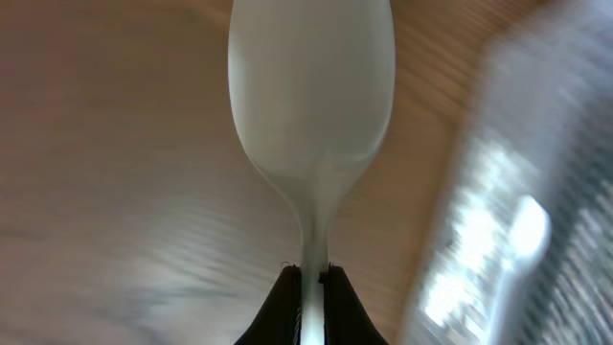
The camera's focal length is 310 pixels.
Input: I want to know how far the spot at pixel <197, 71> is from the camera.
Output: Around 22.4 centimetres.
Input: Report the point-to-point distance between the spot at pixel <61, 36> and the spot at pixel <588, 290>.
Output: Around 41.7 centimetres.
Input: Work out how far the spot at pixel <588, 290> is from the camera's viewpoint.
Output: Around 23.1 centimetres.
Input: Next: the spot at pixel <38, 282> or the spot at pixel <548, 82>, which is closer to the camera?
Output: The spot at pixel <38, 282>.
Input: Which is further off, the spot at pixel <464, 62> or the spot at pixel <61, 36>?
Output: The spot at pixel <464, 62>.
